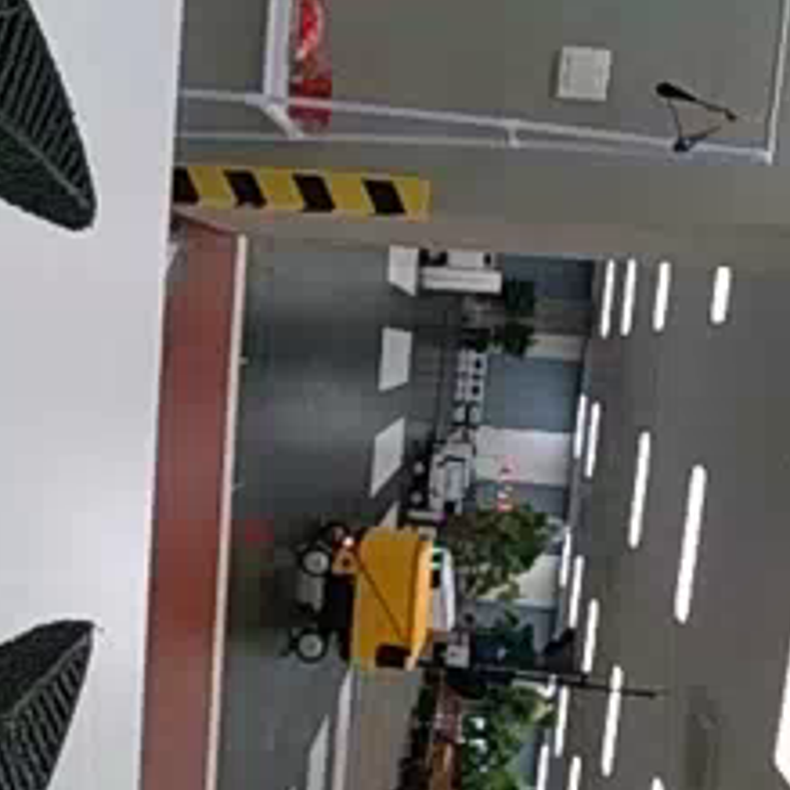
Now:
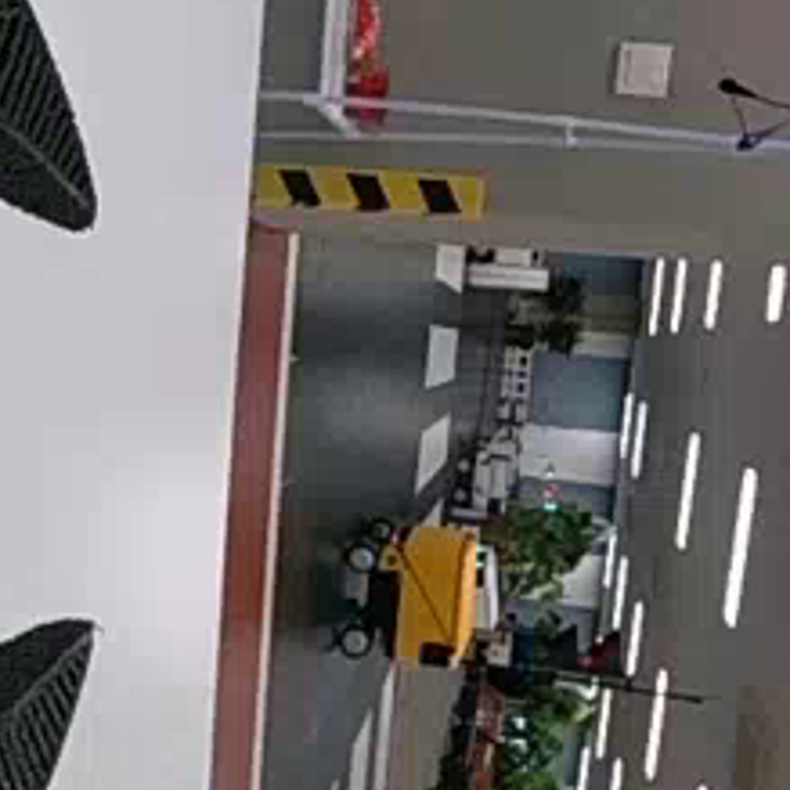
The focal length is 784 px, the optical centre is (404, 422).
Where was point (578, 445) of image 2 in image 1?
[533, 446]
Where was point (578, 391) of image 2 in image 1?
[533, 393]
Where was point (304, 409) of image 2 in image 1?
[255, 412]
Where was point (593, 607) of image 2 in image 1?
[549, 607]
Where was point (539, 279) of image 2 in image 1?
[492, 282]
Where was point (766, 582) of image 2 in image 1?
[715, 578]
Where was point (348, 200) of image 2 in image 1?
[293, 201]
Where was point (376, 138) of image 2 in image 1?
[321, 139]
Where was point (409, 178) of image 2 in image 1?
[354, 179]
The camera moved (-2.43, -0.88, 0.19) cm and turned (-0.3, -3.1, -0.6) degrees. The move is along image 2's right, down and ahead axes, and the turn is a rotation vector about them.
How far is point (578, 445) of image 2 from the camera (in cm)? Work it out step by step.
In image 1: (533, 446)
Lens distortion: small
Without the rotation = (533, 446) rotated by (0.3, 3.1, 0.6) degrees = (577, 444)
Shift in x = 577 - 578 = -1 px, too small to triangulate
Depth by eye ≈ 1318.5 cm
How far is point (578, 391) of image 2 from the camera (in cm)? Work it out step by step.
In image 1: (533, 393)
Lens distortion: small
Without the rotation = (533, 393) rotated by (0.3, 3.1, 0.6) degrees = (577, 390)
Shift in x = 577 - 578 = -1 px, too small to triangulate
Depth by eye ≈ 1305.5 cm
